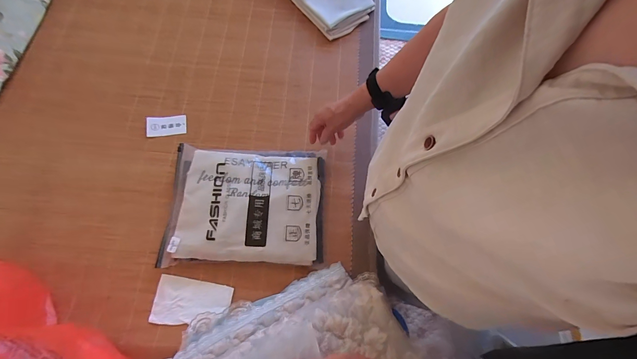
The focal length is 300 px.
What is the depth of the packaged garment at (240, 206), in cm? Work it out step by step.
Endpoints: (172, 209), (322, 208)
Real size ≈ 32.4 cm
Size in the image = sqrt((322 - 172)^2 + (209 - 208)^2) = 150 px
Distance from the camera = focal length * real size / size in the image = 300 * 32.4 / 150 = 64.8 cm
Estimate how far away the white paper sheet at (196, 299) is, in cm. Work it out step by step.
Endpoints: (156, 290), (229, 305)
Real size ≈ 14.9 cm
Size in the image = sqrt((229 - 156)^2 + (305 - 290)^2) = 75 px
Distance from the camera = focal length * real size / size in the image = 300 * 14.9 / 75 = 59.6 cm
